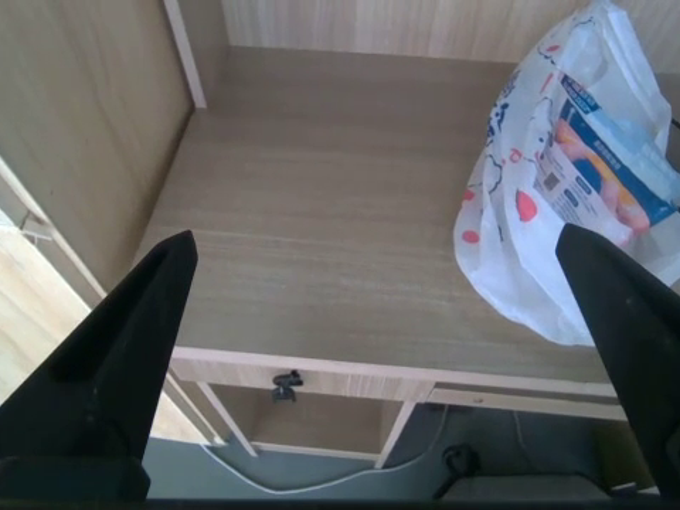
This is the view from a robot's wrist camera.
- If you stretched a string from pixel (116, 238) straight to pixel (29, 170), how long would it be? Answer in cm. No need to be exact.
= 14
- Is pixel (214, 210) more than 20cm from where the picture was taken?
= Yes
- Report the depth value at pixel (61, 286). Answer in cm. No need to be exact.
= 41
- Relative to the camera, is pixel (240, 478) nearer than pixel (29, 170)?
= No
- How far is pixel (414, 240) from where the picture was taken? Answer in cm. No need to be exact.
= 49
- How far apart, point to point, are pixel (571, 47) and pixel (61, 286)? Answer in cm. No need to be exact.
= 52
